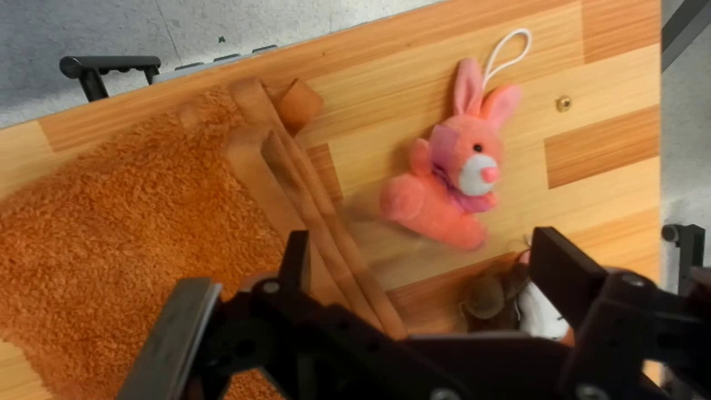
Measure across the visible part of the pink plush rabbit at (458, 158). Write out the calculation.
Real size: about 7.5 cm
Edge pixels: (424, 234), (488, 95)
Size in the image = sqrt((488 - 424)^2 + (234 - 95)^2) = 153 px
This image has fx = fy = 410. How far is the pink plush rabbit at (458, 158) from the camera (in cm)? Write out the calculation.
Distance from the camera = focal length * real size / size in the image = 410 * 7.5 / 153 = 20.1 cm
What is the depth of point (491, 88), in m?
0.20
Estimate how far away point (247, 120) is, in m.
0.17
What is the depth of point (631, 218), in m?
0.23
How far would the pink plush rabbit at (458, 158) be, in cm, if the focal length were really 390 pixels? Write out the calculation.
Distance from the camera = focal length * real size / size in the image = 390 * 7.5 / 153 = 19.1 cm
